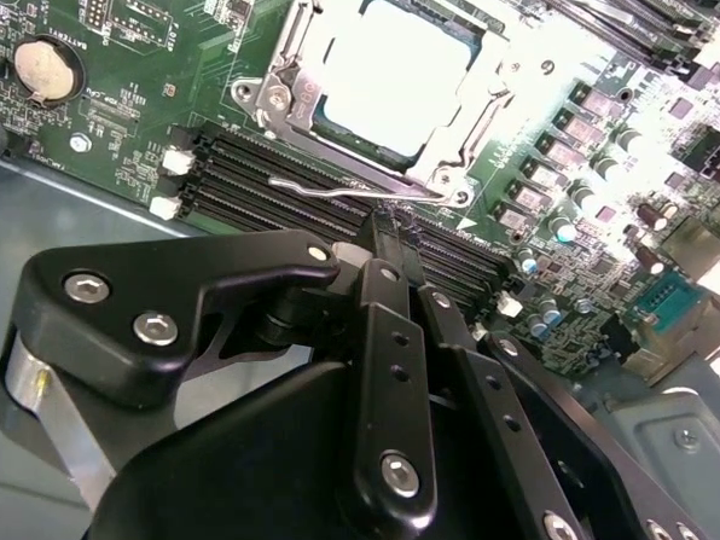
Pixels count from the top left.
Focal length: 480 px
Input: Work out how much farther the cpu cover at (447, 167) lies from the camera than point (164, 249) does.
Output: 9.8 centimeters
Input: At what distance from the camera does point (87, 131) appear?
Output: 18.3 centimeters
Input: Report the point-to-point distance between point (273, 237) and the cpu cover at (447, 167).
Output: 9.8 centimeters
